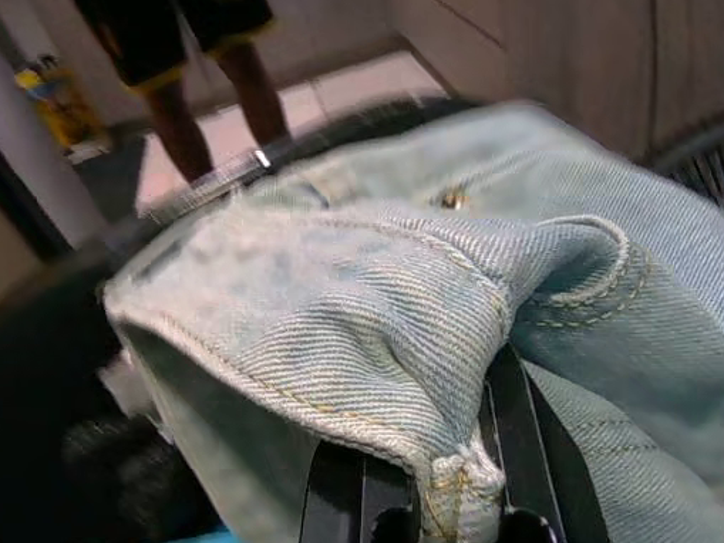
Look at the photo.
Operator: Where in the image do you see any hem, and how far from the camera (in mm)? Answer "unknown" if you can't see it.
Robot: 462,493, 69 millimetres
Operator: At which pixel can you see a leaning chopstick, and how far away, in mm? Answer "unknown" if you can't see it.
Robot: unknown
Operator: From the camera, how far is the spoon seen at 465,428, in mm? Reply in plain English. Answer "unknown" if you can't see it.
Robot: unknown
